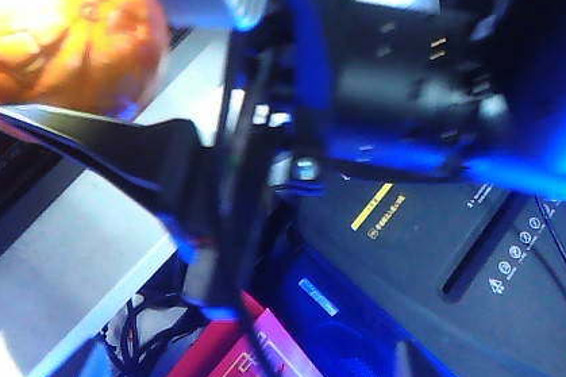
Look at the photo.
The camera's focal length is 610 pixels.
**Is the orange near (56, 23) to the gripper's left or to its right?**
left

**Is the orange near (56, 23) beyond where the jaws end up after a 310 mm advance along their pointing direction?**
no

